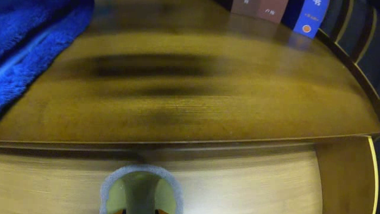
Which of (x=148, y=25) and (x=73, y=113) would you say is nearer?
(x=73, y=113)

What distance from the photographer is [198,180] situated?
0.640 feet

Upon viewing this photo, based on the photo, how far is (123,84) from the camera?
0.359ft

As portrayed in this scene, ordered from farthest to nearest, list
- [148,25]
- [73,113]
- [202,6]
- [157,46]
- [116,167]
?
1. [202,6]
2. [116,167]
3. [148,25]
4. [157,46]
5. [73,113]

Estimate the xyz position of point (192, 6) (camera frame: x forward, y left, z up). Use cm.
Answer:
(20.5, -1.1, 13.9)

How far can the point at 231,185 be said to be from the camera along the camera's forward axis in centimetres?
19.8

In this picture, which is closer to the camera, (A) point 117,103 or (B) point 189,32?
(A) point 117,103

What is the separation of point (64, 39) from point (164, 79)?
0.320 ft

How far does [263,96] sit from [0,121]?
0.171 meters

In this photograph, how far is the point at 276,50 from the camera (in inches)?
6.42

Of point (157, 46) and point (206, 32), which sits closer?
point (157, 46)

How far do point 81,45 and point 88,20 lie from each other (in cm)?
4.9

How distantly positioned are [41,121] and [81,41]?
90 millimetres

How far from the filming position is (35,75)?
0.104 m

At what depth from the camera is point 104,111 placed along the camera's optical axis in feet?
0.313

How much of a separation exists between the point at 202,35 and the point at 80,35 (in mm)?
107

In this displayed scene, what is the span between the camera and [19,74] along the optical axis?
3.55 inches

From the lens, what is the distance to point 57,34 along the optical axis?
0.121 metres

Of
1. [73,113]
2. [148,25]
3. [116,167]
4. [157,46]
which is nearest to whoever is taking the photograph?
[73,113]

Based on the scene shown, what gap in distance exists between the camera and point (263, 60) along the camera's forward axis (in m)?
0.146

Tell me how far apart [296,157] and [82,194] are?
0.902 feet

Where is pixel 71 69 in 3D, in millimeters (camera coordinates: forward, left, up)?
(115, 79, 33)

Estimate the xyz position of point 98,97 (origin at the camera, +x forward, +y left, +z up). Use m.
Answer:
(0.101, 0.051, 0.007)
